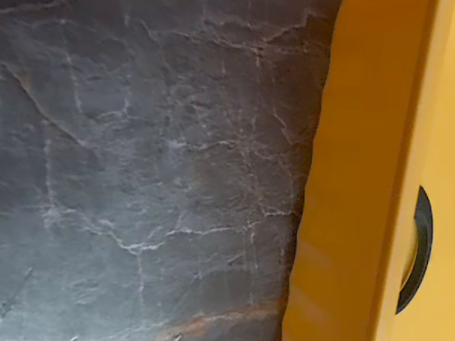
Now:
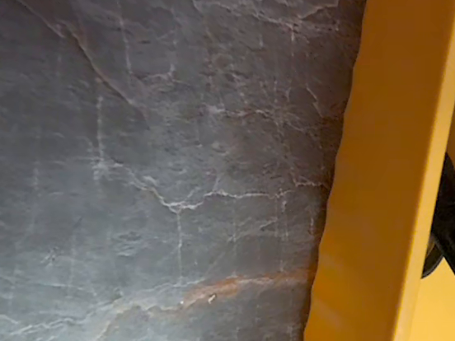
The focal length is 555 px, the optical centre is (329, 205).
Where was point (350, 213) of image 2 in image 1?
[321, 250]
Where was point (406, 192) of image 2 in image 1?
[378, 240]
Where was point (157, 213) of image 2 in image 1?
[116, 257]
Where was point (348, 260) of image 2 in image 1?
[319, 299]
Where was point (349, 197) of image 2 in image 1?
[319, 231]
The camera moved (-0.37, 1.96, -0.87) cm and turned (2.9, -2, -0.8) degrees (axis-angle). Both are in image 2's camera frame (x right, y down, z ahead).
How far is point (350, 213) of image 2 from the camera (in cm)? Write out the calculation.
Same point in image 1: (321, 250)
Lens distortion: small
Corrected for the turn = (321, 250) rotated by (-2.9, 2, 0.8) degrees = (340, 278)
Parallax in y = 278 - 213 = 65 px
Pixels from centre = 278 - 205 = 73 px
Depth = (focal length · move down - pixels from centre · move ahead) / parallax = (555 · 1.96 - 73 · (-0.87)) / 65 = (1087.8 - (-63.51)) / 65 = 1151.31 / 65 = 17.7 cm
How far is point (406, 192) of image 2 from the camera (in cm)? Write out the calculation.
Same point in image 1: (378, 240)
Lens distortion: small
Corrected for the turn = (378, 240) rotated by (-2.9, 2, 0.8) degrees = (397, 269)
Parallax in y = 269 - 192 = 77 px
Pixels from centre = 269 - 205 = 64 px
Depth = (focal length · move down - pixels from centre · move ahead) / parallax = (555 · 1.96 - 64 · (-0.87)) / 77 = (1087.8 - (-55.68)) / 77 = 1143.48 / 77 = 14.9 cm
